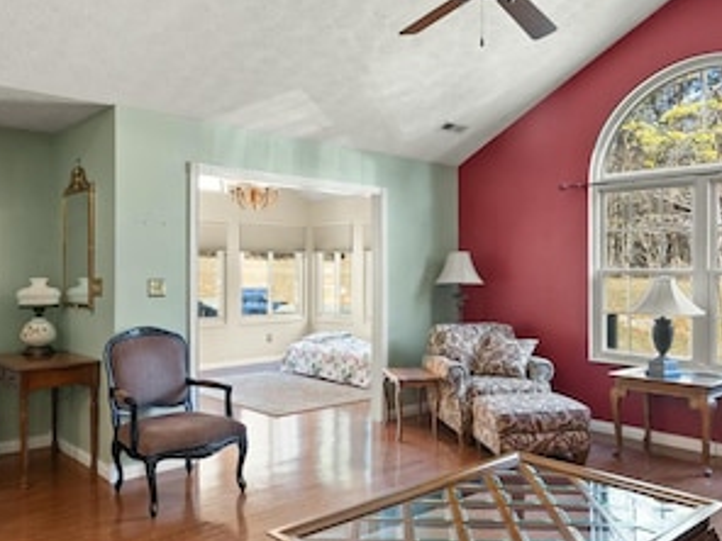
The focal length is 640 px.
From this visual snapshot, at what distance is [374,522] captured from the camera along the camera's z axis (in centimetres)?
218

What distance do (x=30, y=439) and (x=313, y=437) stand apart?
2062 millimetres

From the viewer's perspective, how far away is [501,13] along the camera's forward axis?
4.09 m

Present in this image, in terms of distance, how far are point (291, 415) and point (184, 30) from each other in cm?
341

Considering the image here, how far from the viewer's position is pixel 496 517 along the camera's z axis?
2223mm

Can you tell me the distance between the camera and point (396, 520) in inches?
86.8

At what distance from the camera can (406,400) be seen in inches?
225

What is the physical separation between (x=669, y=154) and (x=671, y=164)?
79 millimetres

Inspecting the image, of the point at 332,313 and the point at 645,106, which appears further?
the point at 332,313

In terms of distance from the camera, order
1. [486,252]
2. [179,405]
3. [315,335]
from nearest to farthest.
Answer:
1. [179,405]
2. [486,252]
3. [315,335]

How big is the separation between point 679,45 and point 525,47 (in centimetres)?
115

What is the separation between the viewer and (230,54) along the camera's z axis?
380 cm

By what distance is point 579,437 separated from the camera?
423cm

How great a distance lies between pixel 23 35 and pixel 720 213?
4.57m

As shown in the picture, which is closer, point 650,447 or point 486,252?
point 650,447

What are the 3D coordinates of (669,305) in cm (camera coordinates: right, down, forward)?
(209, 24, 433)

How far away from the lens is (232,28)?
361cm

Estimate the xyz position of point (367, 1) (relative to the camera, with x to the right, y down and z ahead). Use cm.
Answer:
(3, -155, 370)

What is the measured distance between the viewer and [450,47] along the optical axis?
170 inches

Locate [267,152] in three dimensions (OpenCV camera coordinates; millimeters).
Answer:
(-701, -876, 4766)

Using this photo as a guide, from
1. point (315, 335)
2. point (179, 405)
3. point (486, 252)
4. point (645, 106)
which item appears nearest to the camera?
point (179, 405)

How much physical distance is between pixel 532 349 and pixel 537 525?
10.4 ft

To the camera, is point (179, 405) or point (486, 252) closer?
point (179, 405)
